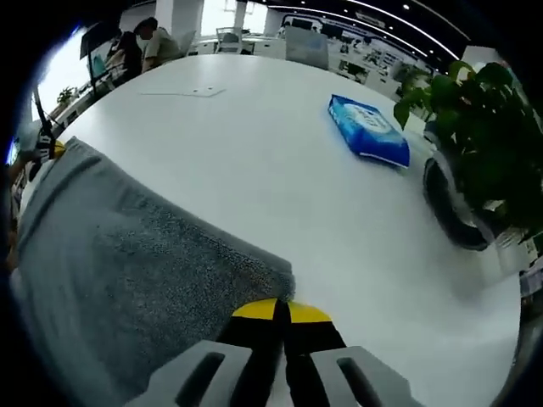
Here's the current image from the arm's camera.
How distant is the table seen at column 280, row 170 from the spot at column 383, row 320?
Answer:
7.1 in
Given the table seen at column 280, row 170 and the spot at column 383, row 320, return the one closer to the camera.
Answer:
the spot at column 383, row 320
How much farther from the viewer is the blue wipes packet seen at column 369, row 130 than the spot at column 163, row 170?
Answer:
1.7 in
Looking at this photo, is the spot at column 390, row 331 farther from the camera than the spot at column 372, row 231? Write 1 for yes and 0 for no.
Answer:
0
